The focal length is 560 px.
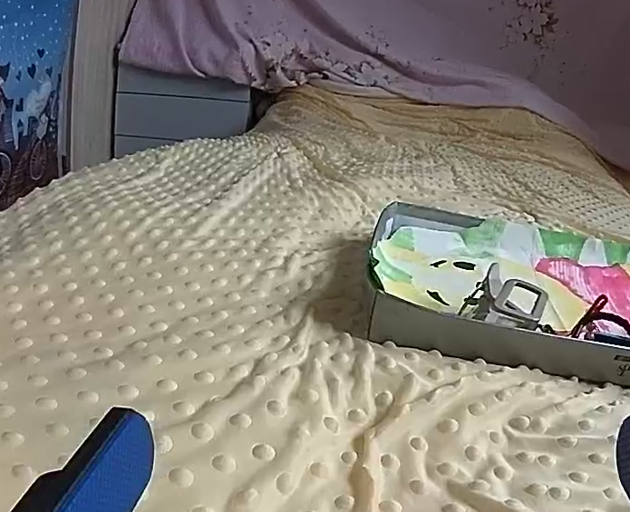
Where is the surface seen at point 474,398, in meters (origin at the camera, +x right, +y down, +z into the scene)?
(0.093, 0.085, 0.314)

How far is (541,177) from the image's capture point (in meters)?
1.031

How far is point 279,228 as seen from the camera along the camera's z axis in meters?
0.549

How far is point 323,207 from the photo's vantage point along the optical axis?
0.635 meters

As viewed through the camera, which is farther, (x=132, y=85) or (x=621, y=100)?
(x=621, y=100)

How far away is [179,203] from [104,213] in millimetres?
85

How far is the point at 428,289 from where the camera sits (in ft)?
1.509

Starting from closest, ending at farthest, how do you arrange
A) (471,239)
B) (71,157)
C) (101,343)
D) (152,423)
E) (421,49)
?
(152,423) → (101,343) → (471,239) → (71,157) → (421,49)

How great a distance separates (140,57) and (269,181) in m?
1.031

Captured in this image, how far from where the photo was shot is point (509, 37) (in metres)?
1.682

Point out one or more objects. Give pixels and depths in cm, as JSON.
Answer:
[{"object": "yellow dotted blanket", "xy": [230, 348], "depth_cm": 33.0}]

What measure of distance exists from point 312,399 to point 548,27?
1.792m

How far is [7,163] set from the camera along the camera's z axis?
3.238ft

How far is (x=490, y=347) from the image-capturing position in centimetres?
35.1

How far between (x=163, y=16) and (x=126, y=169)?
104.8 cm

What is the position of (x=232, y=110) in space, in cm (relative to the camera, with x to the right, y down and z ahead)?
(-23.6, -40.5, 151.9)

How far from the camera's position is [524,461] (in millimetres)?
273

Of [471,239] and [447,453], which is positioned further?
[471,239]
